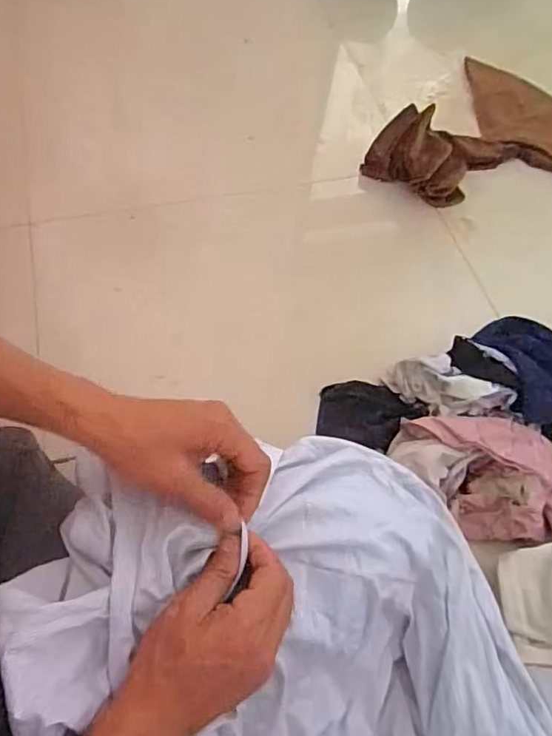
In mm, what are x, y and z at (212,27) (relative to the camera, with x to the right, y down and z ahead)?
(-138, -722, 1122)

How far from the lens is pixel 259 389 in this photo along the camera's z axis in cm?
82.0

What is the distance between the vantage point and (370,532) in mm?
446

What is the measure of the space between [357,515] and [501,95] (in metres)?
0.84

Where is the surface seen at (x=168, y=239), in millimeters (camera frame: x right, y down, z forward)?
(-165, -194, 802)

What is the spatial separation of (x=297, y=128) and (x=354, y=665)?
0.79 metres

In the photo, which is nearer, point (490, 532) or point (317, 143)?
point (490, 532)

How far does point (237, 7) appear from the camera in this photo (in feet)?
3.67

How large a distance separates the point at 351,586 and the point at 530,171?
752 millimetres

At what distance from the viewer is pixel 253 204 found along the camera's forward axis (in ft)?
2.73

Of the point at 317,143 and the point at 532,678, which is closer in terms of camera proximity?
the point at 532,678

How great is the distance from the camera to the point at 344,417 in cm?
63.6

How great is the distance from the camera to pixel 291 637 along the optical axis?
0.42 m

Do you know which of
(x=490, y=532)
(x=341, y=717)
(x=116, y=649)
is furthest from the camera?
(x=490, y=532)

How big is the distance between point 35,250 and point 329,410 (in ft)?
1.61

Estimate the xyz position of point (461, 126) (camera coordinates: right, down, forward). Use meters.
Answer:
(0.304, -0.403, 0.921)

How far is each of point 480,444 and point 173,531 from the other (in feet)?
1.15

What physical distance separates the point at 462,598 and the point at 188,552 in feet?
0.85

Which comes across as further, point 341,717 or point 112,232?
point 112,232

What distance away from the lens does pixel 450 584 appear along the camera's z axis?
499 mm

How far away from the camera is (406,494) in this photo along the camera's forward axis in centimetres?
51.9

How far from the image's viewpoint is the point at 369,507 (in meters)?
0.47

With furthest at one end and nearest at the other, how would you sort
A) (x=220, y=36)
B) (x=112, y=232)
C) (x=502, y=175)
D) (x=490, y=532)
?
1. (x=220, y=36)
2. (x=502, y=175)
3. (x=112, y=232)
4. (x=490, y=532)
